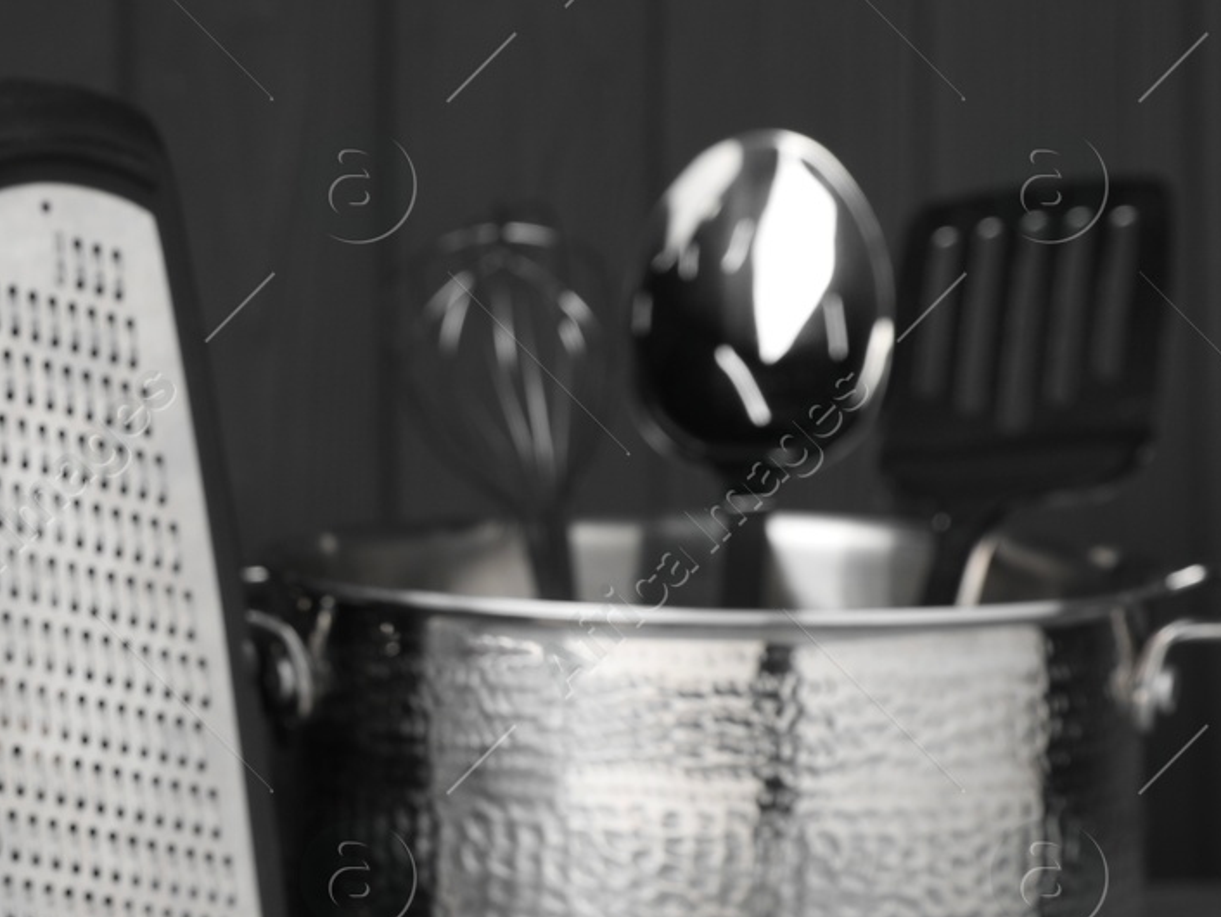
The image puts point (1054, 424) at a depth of 109 cm.
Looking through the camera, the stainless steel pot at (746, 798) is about 98 cm away.
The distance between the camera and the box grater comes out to 99 cm.
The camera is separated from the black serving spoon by 109 cm.
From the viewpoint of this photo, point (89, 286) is 100 cm away.
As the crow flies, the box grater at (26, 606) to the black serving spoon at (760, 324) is 23 cm.
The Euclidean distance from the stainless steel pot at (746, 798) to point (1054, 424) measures 18 cm.
